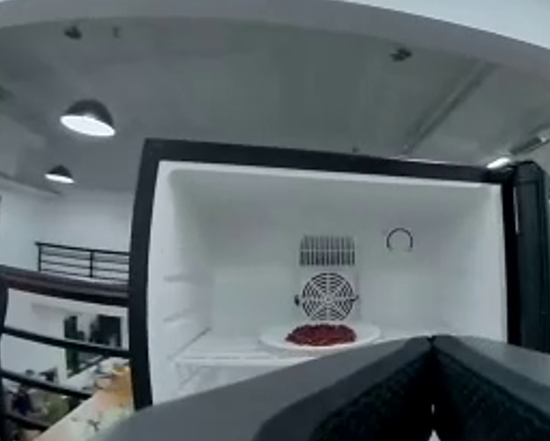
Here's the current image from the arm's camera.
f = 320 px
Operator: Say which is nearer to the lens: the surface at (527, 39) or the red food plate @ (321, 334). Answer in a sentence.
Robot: For the surface at (527, 39) versus the red food plate @ (321, 334), closer to the camera is the red food plate @ (321, 334).
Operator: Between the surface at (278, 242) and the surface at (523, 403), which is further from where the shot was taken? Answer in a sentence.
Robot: For the surface at (523, 403) versus the surface at (278, 242), the deeper object is the surface at (278, 242).
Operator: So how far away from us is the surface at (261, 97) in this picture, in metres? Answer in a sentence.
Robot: The picture puts the surface at (261, 97) at a depth of 3.806m.
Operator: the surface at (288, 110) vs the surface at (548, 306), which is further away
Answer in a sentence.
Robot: Depth comparison of the surface at (288, 110) and the surface at (548, 306): the farther is the surface at (288, 110).
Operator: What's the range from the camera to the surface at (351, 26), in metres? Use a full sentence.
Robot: The camera's distance to the surface at (351, 26) comes out to 1.330m.
